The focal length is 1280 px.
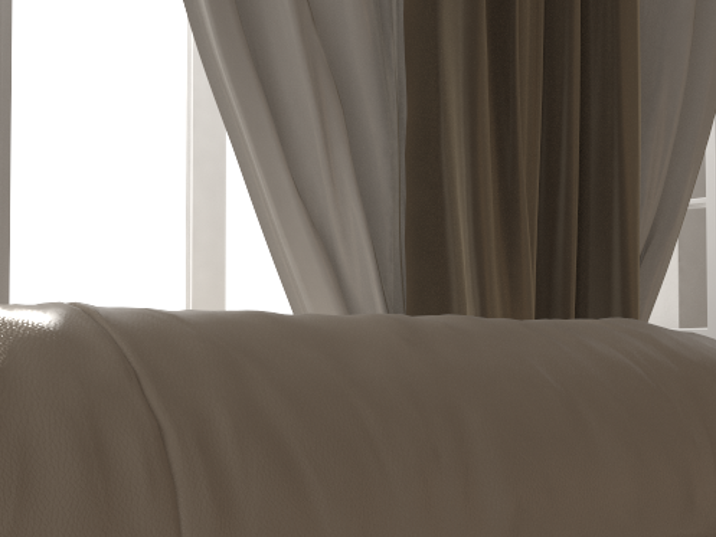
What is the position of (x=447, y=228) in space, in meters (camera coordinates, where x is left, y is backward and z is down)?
(-0.14, -1.99, -0.06)

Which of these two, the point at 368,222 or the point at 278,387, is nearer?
the point at 278,387

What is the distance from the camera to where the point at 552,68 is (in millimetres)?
2186

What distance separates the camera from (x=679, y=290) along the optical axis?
2.94 m

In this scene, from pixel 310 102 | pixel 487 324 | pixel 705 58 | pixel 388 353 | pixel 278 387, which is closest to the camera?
pixel 278 387

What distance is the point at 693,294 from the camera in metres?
2.96

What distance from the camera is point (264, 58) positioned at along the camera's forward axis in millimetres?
1949

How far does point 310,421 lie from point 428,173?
100cm

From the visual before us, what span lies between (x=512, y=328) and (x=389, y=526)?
0.37 meters

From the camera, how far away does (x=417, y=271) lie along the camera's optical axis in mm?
1964

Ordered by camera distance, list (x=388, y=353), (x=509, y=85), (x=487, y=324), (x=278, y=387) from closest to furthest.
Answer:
(x=278, y=387) < (x=388, y=353) < (x=487, y=324) < (x=509, y=85)

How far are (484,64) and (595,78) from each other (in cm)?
33

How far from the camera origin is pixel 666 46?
241 cm

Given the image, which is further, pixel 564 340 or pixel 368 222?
pixel 368 222

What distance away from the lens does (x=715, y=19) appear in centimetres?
250

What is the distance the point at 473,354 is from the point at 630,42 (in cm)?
114

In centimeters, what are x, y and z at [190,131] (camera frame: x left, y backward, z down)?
(36, -278, -30)

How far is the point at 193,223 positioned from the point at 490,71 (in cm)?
93

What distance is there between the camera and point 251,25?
195 centimetres

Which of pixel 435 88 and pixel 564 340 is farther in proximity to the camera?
pixel 435 88

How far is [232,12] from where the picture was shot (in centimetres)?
187

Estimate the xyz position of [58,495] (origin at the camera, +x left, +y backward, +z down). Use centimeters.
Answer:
(21, -88, 16)

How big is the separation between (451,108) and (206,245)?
0.94m
